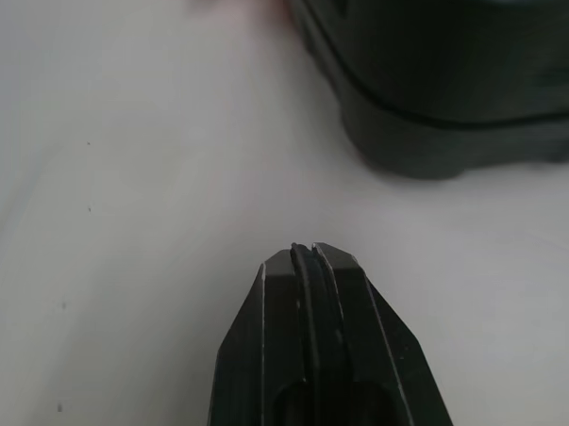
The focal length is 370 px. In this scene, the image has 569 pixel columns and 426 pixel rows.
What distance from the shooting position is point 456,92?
7.7 centimetres

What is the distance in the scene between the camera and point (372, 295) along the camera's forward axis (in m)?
0.070

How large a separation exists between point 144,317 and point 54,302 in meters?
0.028

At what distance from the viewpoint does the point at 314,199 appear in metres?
0.106

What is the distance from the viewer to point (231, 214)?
0.350 feet

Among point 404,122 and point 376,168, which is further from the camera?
point 376,168

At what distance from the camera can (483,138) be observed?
0.091 m

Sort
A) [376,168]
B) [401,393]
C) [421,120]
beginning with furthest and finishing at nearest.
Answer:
[376,168] > [421,120] > [401,393]

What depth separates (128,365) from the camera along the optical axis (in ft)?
0.285

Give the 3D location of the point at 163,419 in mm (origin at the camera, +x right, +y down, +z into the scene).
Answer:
(-27, 46, 80)

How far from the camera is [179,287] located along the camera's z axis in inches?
3.82

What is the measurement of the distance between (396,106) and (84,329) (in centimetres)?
9.7

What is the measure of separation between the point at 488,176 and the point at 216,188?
3.14 inches

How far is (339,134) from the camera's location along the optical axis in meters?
0.118

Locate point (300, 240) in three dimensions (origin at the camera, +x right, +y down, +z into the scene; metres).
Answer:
(0.004, 0.007, 0.098)

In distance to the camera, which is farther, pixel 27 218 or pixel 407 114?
pixel 27 218

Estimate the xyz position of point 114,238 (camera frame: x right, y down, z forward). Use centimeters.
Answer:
(-4.9, 0.7, 10.7)

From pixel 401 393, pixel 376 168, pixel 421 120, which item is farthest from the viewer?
pixel 376 168

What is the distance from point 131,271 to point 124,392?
3.1 centimetres

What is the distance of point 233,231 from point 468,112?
0.065 meters

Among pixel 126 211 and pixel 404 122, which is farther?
pixel 126 211

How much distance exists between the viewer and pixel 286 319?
64mm

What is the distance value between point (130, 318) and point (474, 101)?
9.7cm
